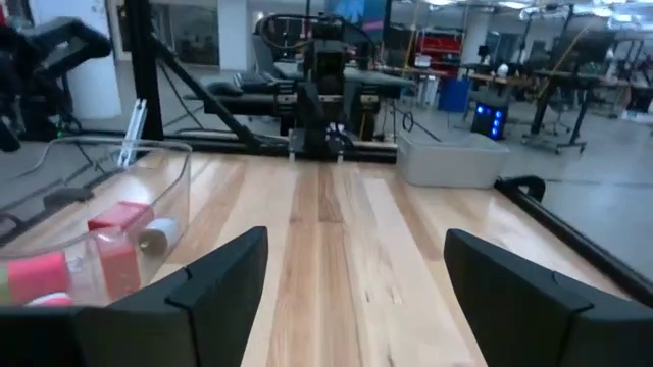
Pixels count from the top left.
(1) TCP to the red block seen at (39, 275), side/vertical/depth components in centimetres?
Solution: Left: 26.9 cm, down: 12.3 cm, forward: 15.1 cm
